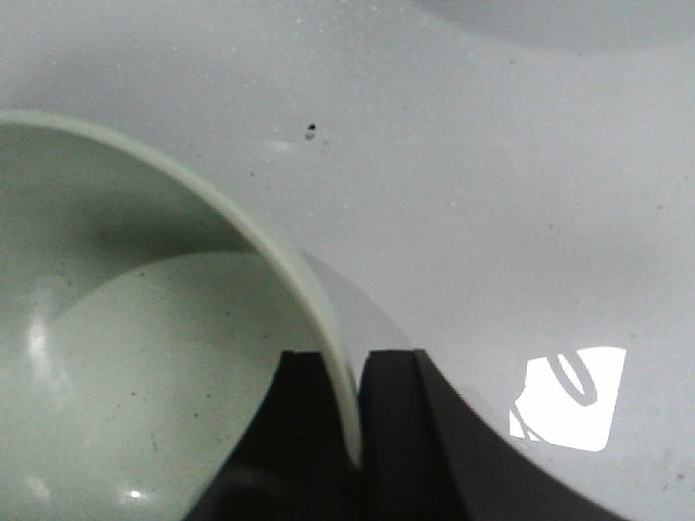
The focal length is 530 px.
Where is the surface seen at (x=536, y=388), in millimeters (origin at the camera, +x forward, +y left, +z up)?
(155, -56, -40)

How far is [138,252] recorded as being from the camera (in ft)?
0.481

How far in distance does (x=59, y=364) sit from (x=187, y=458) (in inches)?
1.71

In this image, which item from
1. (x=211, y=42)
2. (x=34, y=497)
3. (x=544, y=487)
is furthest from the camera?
(x=211, y=42)

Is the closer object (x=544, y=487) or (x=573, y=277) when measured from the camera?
(x=544, y=487)

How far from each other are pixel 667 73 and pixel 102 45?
16.1 centimetres

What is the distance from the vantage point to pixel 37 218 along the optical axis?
0.452 ft

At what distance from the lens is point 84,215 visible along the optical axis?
0.457 ft

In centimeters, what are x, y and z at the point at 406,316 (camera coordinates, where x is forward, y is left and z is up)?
(16.0, -1.9, -2.0)

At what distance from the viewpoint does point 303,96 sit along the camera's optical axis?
0.514 feet

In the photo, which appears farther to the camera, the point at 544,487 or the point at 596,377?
the point at 596,377

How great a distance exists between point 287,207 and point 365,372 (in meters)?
0.073

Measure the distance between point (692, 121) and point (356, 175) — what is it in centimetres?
8.8

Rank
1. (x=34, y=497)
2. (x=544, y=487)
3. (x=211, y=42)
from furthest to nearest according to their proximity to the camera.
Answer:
(x=211, y=42), (x=34, y=497), (x=544, y=487)

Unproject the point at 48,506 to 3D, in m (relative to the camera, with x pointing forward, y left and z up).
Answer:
(0.140, 0.077, -0.067)

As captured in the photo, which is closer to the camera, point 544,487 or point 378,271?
point 544,487

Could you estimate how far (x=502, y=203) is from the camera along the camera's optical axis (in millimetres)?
150

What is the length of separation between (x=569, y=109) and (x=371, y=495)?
0.374 ft

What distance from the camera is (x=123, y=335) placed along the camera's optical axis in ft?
0.487

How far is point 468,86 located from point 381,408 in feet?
0.313

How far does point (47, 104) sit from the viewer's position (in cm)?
17.3

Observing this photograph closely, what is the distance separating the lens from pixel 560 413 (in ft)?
0.508

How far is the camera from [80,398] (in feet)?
0.481
